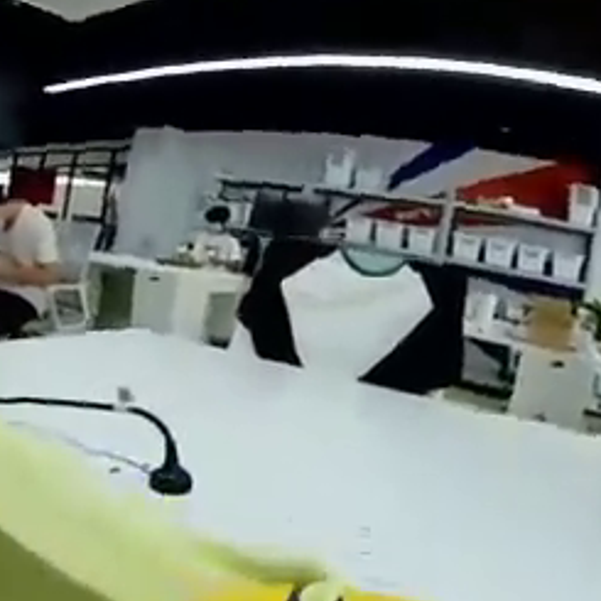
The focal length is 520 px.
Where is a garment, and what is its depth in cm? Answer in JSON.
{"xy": [378, 329], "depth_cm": 102.4}
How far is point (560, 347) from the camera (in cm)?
253.3
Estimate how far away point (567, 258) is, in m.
4.38
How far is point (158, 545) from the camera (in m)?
0.14
